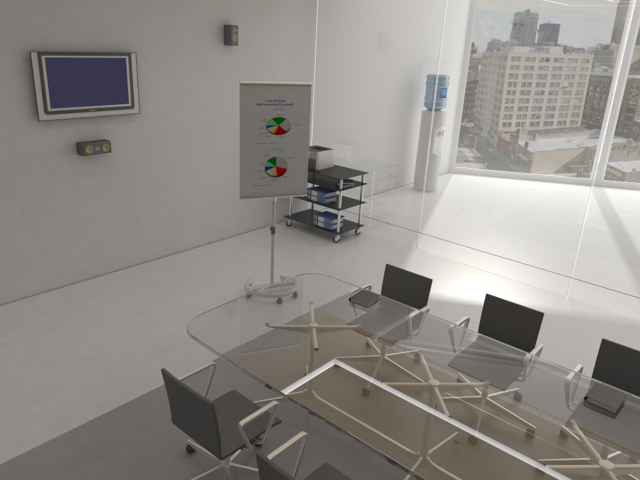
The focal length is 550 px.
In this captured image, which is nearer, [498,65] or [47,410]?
[47,410]

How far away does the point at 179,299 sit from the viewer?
5437 millimetres

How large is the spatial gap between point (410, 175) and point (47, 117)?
4.05 metres

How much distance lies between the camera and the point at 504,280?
6.28 meters

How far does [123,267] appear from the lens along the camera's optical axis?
238 inches

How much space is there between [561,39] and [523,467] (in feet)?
14.4

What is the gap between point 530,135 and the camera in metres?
5.79

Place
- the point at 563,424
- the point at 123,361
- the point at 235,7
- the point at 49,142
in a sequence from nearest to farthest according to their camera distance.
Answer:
the point at 563,424, the point at 123,361, the point at 49,142, the point at 235,7

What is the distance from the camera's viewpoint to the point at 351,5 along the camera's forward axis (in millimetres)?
6861

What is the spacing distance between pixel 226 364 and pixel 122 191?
7.94 feet

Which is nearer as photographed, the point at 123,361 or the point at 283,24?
the point at 123,361

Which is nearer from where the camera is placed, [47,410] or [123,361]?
[47,410]

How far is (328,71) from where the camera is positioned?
7.34m

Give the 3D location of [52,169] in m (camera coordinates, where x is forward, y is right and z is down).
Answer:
(5.18, -2.50, -0.66)

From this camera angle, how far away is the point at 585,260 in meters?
5.72

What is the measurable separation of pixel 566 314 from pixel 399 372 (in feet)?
10.3

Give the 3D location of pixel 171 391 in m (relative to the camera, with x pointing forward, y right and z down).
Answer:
(2.95, -0.79, 0.81)

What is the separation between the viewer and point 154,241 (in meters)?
6.27

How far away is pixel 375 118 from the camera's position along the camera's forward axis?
276 inches

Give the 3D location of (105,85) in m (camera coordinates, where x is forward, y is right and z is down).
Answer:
(5.30, -2.05, -1.48)

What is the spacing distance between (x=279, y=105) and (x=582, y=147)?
3021 millimetres

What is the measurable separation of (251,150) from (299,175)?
0.54 m

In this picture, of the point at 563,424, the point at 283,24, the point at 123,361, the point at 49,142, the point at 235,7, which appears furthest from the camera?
the point at 283,24
